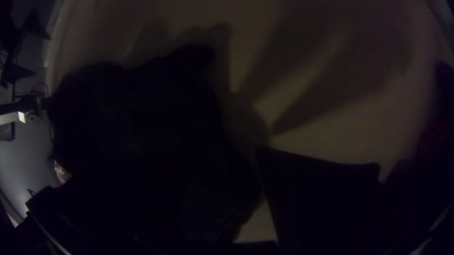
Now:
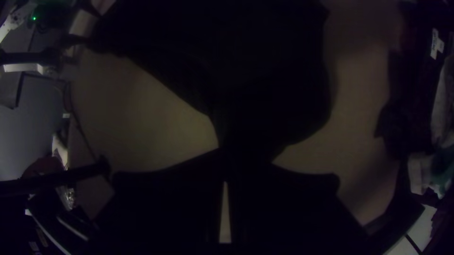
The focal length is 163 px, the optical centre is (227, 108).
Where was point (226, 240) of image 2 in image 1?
out of view
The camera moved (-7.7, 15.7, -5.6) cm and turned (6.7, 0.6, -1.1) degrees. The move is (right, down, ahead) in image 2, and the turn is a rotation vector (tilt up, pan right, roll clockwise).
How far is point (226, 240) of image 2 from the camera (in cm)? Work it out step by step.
In image 1: out of view, so can't triangulate
Estimated depth ≈ 18.8 cm
